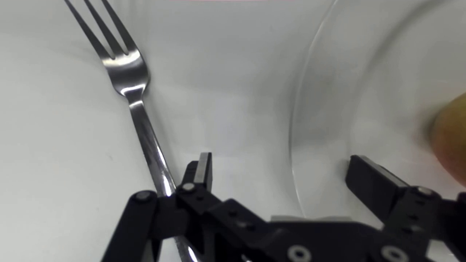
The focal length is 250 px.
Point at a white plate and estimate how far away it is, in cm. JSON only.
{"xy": [384, 75], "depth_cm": 16.0}
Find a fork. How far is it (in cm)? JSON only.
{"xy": [125, 64], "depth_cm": 15.9}
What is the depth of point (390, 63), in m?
0.159
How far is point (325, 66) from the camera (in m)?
0.156
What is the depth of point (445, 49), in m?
0.158
